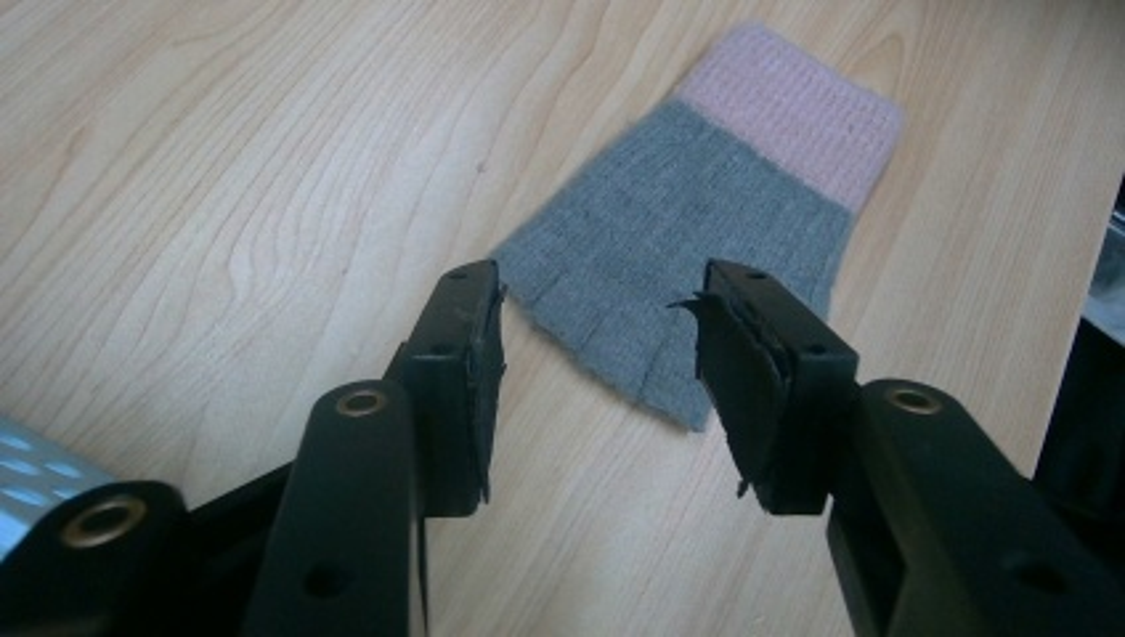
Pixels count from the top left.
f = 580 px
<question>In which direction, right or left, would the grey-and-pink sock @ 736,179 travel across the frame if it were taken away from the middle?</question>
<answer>Right.</answer>
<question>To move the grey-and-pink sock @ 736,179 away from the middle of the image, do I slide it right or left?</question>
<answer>Right.</answer>
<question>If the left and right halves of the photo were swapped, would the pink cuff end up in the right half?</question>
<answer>No.</answer>
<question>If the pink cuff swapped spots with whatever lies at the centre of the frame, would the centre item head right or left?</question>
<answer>Right.</answer>
